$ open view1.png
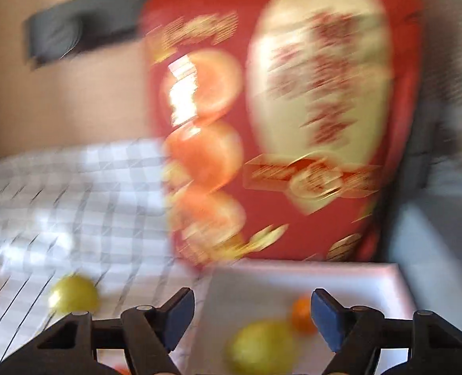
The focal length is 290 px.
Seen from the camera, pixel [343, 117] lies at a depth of 23.9 centimetres.
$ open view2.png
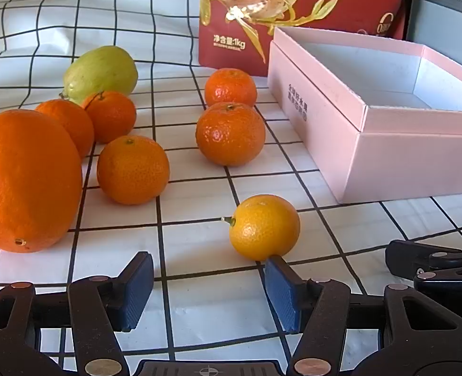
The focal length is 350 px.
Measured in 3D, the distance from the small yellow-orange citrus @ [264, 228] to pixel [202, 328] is 5.4 centimetres.
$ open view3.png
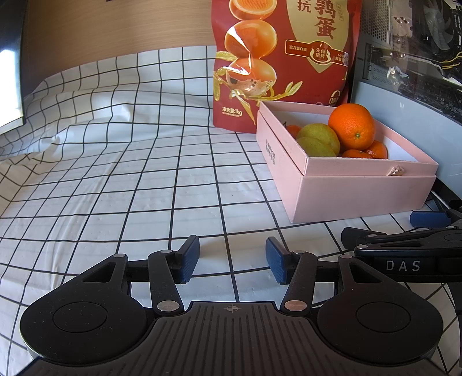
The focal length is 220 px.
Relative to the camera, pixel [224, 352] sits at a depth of 4.3 centimetres.
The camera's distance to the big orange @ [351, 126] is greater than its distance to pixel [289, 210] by 3.8 centimetres.
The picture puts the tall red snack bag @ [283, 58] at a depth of 29.1 centimetres.
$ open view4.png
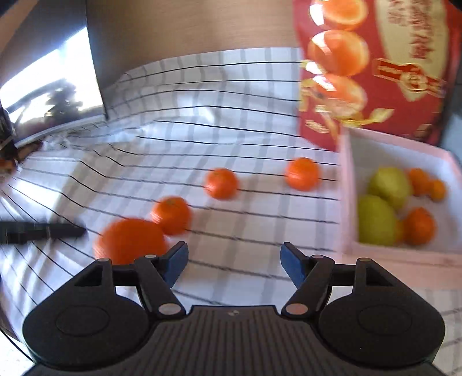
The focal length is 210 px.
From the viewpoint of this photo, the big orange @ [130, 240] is 18.8 centimetres away.
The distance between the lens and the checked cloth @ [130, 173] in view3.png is 26.3 centimetres.
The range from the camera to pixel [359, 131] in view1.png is 24.0 centimetres.
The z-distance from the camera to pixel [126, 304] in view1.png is 32.5 centimetres.
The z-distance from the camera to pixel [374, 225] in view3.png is 18.8 centimetres.
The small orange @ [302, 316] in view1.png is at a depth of 26.3 centimetres.
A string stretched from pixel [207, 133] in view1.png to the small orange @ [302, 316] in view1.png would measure 19.9 centimetres.
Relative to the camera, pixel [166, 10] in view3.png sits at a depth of 30.1 centimetres.
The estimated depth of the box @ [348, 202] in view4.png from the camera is 17.9 centimetres.
